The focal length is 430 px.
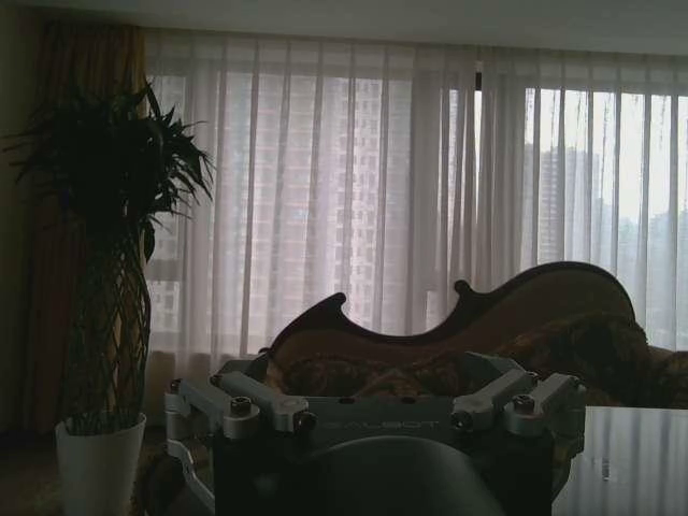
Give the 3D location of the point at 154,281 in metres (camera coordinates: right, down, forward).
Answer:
(-1.092, 0.104, 2.426)

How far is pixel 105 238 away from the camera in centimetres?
167.8

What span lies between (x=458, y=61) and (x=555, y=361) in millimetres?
1807

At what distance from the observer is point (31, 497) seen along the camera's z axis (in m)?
1.751

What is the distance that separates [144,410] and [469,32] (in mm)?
2720

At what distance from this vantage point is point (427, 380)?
63.71 inches

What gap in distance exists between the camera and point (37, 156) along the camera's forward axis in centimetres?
156.7

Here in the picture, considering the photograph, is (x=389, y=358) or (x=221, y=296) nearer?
(x=389, y=358)

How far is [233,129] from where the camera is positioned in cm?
243.8

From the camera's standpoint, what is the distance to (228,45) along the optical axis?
96.06 inches

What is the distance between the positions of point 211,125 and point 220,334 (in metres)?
1.209

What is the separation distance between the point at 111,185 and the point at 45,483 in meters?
1.358

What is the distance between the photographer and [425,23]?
2120 millimetres

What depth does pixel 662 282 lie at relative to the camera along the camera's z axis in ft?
8.143

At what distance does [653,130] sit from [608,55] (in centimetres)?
52.5

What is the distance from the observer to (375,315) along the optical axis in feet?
8.015

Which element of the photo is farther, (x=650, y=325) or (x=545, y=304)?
(x=650, y=325)

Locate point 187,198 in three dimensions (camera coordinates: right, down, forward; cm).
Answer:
(-89.5, -37.0, 241.5)

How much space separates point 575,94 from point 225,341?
99.98 inches

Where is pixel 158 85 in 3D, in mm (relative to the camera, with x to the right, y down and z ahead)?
(-1066, -1020, 2416)
